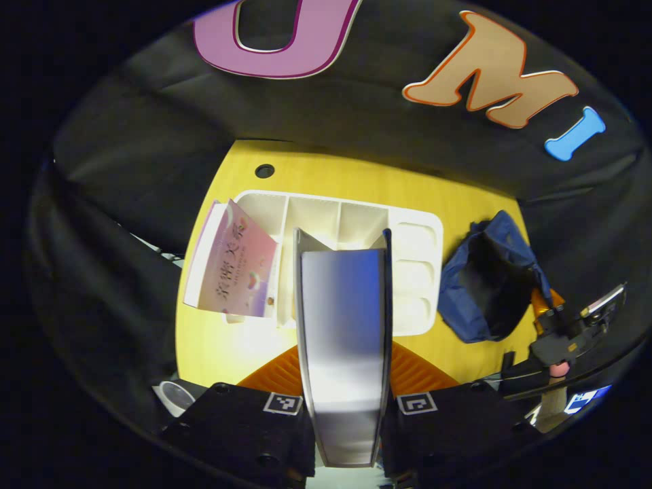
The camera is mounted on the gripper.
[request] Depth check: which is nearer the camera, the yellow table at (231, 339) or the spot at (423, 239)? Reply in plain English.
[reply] Looks like the spot at (423, 239).
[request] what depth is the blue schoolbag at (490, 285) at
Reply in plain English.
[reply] Maybe 46.5 centimeters.
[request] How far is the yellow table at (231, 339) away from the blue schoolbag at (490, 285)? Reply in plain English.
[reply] Best guess: 67.9 centimeters.
